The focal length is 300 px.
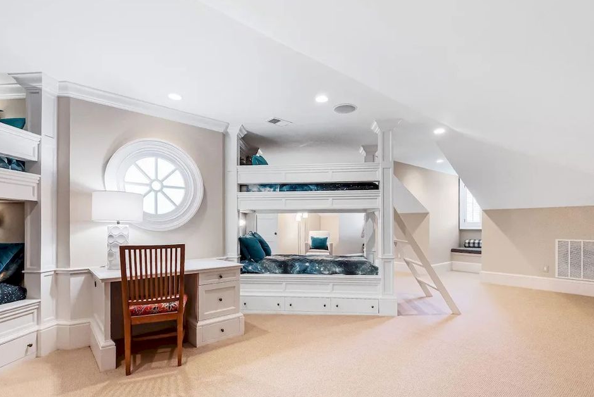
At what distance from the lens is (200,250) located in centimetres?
364

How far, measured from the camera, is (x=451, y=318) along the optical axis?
11.8 ft

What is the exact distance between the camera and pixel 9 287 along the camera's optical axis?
2.54 meters

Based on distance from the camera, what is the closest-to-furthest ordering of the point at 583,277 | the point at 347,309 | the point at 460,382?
the point at 460,382 → the point at 347,309 → the point at 583,277

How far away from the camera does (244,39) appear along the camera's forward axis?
6.83 ft

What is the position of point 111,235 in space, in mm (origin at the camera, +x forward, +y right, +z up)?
(2749, -1678, -332)

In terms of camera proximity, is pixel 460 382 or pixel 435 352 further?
pixel 435 352

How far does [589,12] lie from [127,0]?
7.49 ft

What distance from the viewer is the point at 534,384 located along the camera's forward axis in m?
2.11

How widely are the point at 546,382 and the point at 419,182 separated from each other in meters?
4.93

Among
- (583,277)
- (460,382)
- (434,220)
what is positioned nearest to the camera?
(460,382)

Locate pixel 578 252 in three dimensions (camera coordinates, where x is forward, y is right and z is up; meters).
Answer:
(4.72, 4.37, -0.84)

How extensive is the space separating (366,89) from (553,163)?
9.56ft

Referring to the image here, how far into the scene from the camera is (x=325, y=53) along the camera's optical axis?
2.21m

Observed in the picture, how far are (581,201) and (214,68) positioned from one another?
553cm

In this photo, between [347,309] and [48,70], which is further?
[347,309]

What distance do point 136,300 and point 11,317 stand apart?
1.07m

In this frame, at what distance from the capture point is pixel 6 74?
2622 millimetres

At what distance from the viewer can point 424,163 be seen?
6349 millimetres

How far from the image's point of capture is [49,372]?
7.55 ft

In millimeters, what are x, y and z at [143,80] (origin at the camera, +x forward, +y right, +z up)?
(2715, -1367, 1050)

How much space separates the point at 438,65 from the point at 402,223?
223cm

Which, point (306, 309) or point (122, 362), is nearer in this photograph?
point (122, 362)
